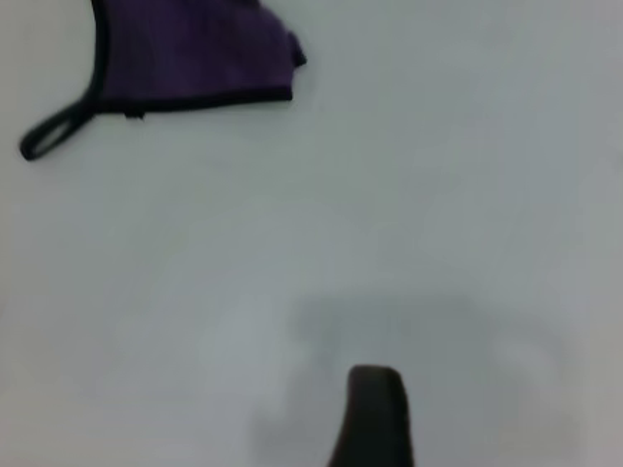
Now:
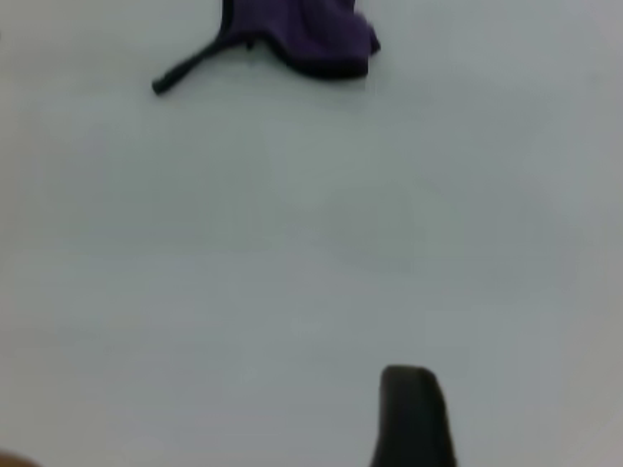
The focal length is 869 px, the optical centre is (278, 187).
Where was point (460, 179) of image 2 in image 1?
[469, 290]
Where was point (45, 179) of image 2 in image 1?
[8, 293]
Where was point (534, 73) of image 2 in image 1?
[562, 154]
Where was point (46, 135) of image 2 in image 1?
[7, 237]
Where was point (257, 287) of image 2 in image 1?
[243, 420]
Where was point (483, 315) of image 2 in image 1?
[484, 453]
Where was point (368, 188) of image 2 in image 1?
[367, 301]
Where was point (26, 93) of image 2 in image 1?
out of view
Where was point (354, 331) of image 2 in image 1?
out of view
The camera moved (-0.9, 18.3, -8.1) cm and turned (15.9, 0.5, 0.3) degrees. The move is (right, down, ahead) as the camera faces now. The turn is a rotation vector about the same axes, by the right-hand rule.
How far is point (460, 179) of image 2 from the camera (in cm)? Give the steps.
Same point in image 1: (469, 290)
Lens distortion: small
Corrected for the turn = (469, 290) rotated by (-15.9, -0.5, -0.3) degrees = (476, 548)
Disparity in y = 548 − 179 = 369 px
Pixels from centre = 548 − 187 = 361 px
Depth = (focal length × move down − pixels from centre × move ahead) / disparity = (869 × 18.3 − 361 × (-8.1)) / 369 = (15902.7 − (-2924.1)) / 369 = 18826.8 / 369 = 51.0 cm
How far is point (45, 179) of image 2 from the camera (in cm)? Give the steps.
Same point in image 1: (8, 293)
Lens distortion: small
Corrected for the turn = (8, 293) rotated by (-15.9, -0.5, -0.3) degrees = (-20, 556)
Disparity in y = 556 − 179 = 377 px
Pixels from centre = 556 − 187 = 369 px
Depth = (focal length × move down − pixels from centre × move ahead) / disparity = (869 × 18.3 − 369 × (-8.1)) / 377 = (15902.7 − (-2988.9)) / 377 = 18891.6 / 377 = 50.1 cm
